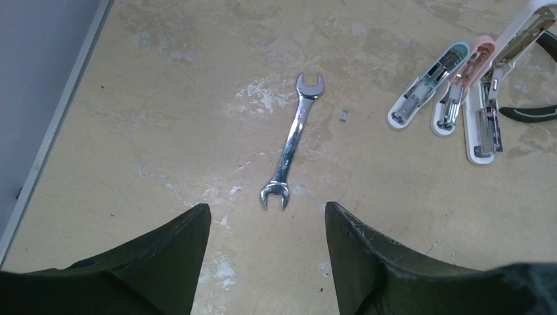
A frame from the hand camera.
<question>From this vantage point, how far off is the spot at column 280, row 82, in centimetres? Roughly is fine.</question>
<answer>The camera is 35 cm from the spot at column 280, row 82.</answer>
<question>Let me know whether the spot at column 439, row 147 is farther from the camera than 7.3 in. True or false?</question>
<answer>True.</answer>
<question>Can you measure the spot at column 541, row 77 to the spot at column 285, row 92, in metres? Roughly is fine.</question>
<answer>About 0.34 m, straight-line.</answer>
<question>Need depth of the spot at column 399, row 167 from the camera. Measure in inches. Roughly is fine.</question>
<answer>It's 13 in away.</answer>
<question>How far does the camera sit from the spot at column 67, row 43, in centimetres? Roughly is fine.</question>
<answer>Looks like 35 cm.</answer>
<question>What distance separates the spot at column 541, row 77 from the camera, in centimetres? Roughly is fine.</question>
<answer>I'd say 36 cm.</answer>
